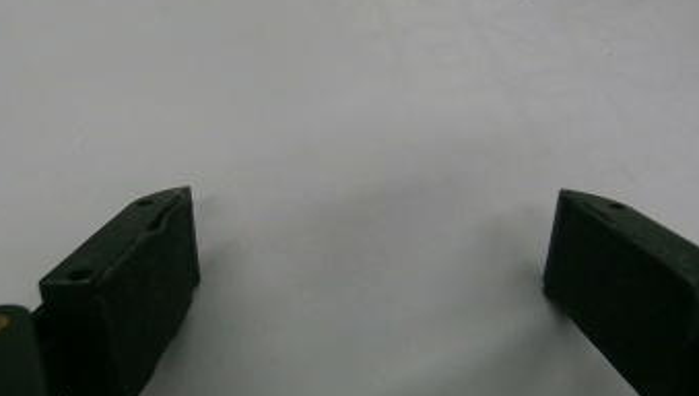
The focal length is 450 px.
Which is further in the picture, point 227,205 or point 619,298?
point 227,205

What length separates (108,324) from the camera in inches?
2.57

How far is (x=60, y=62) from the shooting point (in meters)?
0.161

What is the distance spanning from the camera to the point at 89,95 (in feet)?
0.511

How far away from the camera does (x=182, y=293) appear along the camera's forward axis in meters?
0.094

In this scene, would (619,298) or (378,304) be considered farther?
(378,304)

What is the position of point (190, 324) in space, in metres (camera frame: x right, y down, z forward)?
(-0.040, 0.032, 0.110)

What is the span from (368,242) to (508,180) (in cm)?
6.1

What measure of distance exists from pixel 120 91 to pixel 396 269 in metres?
0.117

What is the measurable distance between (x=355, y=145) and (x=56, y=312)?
0.115 meters

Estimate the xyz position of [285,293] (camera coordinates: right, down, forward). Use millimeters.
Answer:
(-19, 28, 130)

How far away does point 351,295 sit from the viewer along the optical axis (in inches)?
5.21

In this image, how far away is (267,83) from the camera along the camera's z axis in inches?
6.77

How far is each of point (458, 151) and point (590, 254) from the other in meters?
0.075

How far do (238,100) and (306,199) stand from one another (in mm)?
48

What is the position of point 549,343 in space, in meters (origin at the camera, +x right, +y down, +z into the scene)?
(0.055, 0.040, 0.126)

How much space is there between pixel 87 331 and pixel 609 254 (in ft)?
0.326

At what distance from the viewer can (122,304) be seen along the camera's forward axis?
7.0 centimetres

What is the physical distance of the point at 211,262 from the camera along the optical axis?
5.11 inches

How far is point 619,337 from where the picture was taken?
9.6 centimetres
